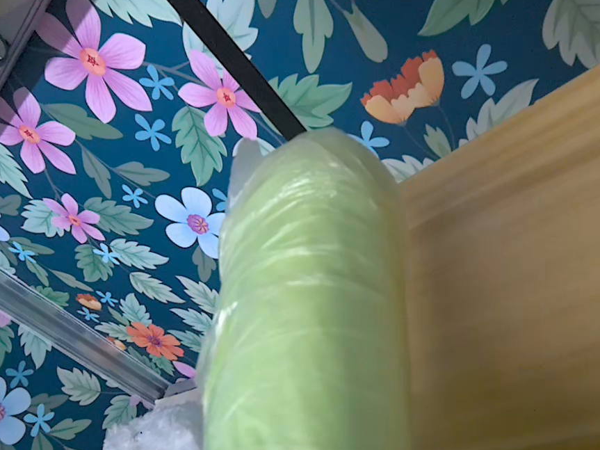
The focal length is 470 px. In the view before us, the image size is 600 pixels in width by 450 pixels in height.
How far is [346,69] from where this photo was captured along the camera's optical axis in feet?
1.126

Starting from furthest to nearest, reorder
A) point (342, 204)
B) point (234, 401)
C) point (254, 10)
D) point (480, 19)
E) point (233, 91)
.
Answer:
point (233, 91)
point (254, 10)
point (480, 19)
point (342, 204)
point (234, 401)

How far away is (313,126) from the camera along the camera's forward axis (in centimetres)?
38.1

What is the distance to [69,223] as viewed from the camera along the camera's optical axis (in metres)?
0.533

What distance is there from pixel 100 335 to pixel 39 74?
409 millimetres

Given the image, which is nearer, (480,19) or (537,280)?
(537,280)

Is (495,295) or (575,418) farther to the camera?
(495,295)

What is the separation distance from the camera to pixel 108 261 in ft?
1.858

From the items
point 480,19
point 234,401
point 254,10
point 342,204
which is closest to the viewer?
point 234,401

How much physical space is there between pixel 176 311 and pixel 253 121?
30.6 centimetres

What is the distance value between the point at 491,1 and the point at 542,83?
6.1 centimetres

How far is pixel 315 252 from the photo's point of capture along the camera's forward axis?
0.102m

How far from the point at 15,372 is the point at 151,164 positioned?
1.318 feet

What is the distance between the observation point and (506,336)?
14.6cm

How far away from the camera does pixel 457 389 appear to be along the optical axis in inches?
5.70

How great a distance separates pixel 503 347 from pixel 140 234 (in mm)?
446

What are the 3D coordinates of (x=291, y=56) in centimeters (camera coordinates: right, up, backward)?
(-0.5, 11.2, -34.7)

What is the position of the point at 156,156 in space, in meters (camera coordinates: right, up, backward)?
(-0.132, 0.058, -0.440)

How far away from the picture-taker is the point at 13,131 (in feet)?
1.501

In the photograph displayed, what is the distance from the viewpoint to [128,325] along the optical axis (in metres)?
0.660

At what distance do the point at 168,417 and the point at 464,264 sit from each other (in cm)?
37.1

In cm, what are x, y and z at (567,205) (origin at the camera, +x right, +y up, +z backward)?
(9.3, 0.6, -16.3)

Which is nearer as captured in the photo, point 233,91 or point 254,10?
point 254,10
